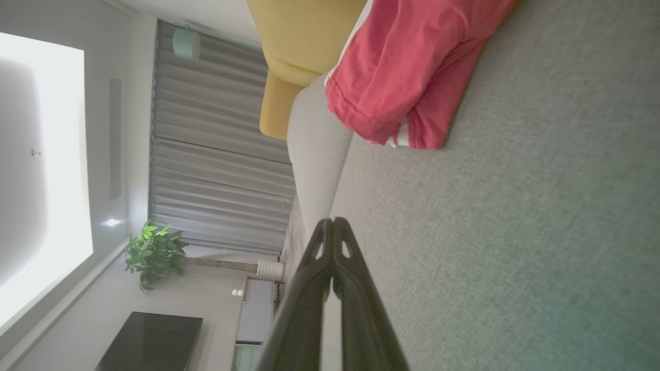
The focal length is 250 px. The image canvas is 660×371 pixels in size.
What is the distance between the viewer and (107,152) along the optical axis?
9.386 ft

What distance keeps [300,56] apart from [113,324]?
3080 mm

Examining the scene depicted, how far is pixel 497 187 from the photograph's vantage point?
13.6 centimetres

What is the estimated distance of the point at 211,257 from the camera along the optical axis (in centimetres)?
370.8

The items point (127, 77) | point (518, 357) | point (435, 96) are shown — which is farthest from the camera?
point (127, 77)

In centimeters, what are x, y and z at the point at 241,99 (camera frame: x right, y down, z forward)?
(-121.5, -144.3, 341.6)

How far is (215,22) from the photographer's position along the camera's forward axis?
2307 mm

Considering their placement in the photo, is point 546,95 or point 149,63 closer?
point 546,95

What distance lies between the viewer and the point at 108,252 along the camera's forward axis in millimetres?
3211

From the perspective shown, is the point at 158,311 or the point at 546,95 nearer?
the point at 546,95

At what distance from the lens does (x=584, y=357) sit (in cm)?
9.1

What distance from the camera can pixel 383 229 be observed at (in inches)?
9.14

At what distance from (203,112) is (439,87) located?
3.85 meters

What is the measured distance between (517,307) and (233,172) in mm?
3975

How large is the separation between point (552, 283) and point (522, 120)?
3.19 inches

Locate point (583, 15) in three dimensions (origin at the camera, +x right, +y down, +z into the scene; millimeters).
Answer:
(116, -88, 108)

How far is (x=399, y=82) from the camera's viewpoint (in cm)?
17.8

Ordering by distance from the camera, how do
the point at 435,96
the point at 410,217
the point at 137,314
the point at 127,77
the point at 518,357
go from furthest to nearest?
the point at 127,77 > the point at 137,314 > the point at 410,217 > the point at 435,96 > the point at 518,357

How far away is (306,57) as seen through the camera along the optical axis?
110.3cm

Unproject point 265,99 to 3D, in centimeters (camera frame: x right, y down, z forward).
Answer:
(-69.2, -114.0, 269.1)

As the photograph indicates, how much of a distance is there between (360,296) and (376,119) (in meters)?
0.15

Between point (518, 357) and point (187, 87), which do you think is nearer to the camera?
point (518, 357)

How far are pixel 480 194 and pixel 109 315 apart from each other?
11.629ft
